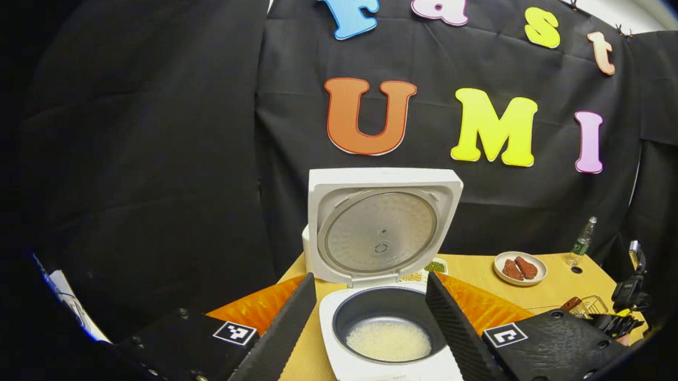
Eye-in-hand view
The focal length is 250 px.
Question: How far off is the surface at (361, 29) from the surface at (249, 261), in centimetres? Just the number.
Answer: 102.4

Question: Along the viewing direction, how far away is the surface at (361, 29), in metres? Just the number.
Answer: 0.650

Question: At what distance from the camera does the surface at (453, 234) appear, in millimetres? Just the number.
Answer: 775

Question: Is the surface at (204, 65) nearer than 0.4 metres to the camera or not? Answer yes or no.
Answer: no

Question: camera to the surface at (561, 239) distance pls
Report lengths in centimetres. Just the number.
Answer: 64.7

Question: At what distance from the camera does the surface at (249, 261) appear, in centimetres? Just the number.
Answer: 82.8

